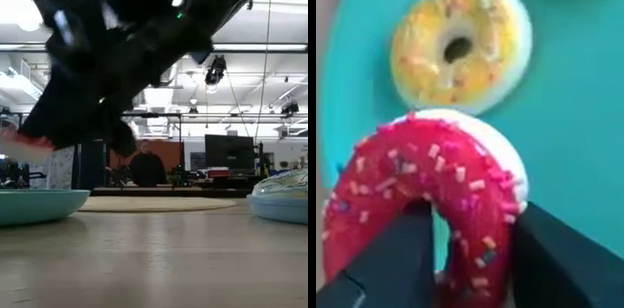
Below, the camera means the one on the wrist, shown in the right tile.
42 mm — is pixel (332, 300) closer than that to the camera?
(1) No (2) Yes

1

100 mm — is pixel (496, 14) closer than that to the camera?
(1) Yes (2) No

2

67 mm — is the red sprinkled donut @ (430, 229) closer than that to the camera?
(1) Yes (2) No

2

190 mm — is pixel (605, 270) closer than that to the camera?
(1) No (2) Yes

2

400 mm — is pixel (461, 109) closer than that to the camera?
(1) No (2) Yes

2

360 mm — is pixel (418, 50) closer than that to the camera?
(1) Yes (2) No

1

